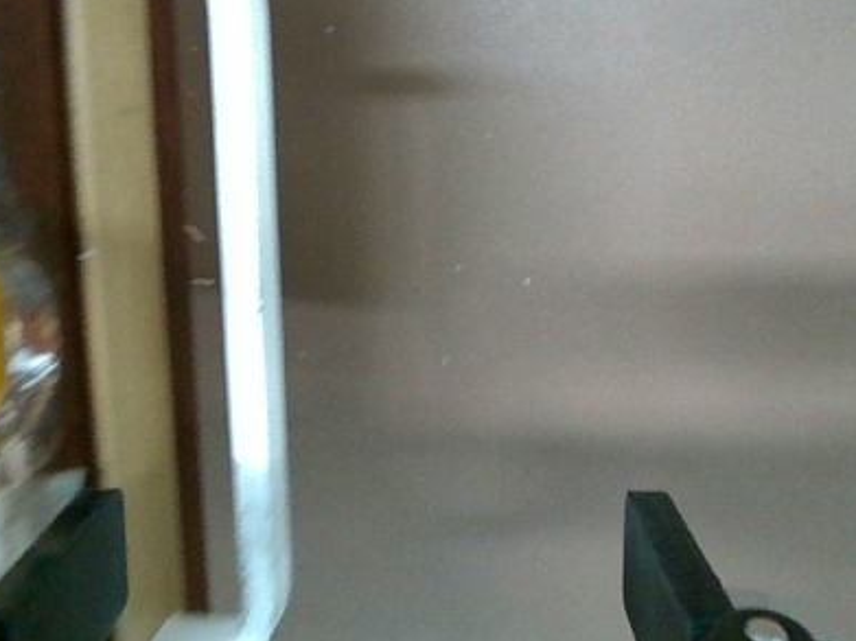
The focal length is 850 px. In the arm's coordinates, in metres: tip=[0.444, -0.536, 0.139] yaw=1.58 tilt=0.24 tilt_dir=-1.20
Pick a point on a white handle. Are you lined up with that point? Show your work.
White handle: at (248, 211)
Where the gripper would land: (495, 301)
Offset right in the picture ≈ -0.028 m
Offset up in the picture ≈ 0.058 m
Picture right, in the arm's axes = (cos(yaw), sin(yaw)) = (cos(1.58), sin(1.58)) = (-0.009, 1.000)
Picture up, in the arm's axes = (-sin(yaw), cos(yaw)) = (-1.000, -0.009)
Move = offset right × picture right + offset up × picture up = -0.028 × (-0.009, 1.000) + 0.058 × (-1.000, -0.009) = (-0.058, -0.029) m
Target = tip + move = (0.444, -0.536) + (-0.058, -0.029) = (0.386, -0.565) m
Length of the move = √((-0.058)² + (-0.029)²) = 0.065 m
Lined up (within 0.02 m)? 0.065 ≥ 0.02, so no
